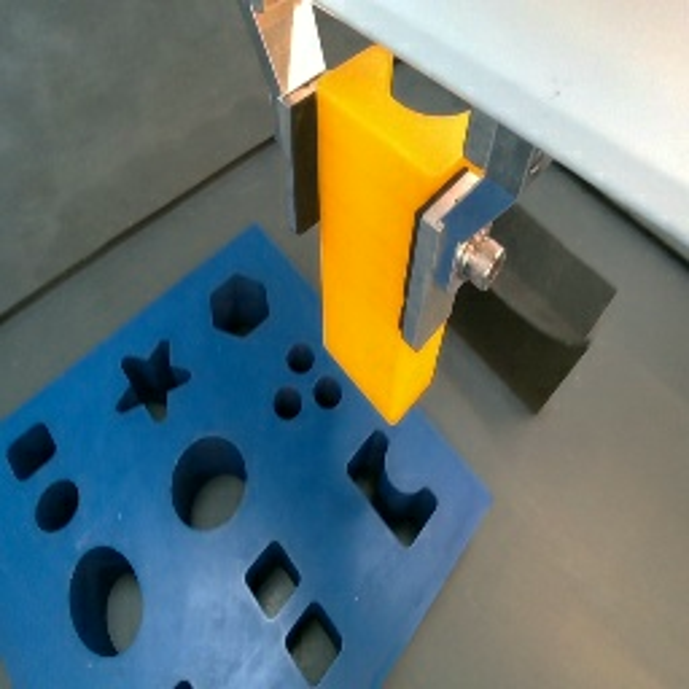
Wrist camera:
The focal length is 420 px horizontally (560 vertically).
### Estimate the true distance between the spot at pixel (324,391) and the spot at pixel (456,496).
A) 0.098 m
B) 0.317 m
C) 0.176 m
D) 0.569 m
A) 0.098 m

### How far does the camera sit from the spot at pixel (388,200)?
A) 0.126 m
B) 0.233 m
A) 0.126 m

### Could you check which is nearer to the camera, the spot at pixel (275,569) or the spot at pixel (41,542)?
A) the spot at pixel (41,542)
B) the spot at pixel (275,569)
A) the spot at pixel (41,542)

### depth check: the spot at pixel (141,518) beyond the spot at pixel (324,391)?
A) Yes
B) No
B) No

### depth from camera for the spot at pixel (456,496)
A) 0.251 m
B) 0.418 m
A) 0.251 m

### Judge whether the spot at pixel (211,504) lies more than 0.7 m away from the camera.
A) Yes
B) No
B) No

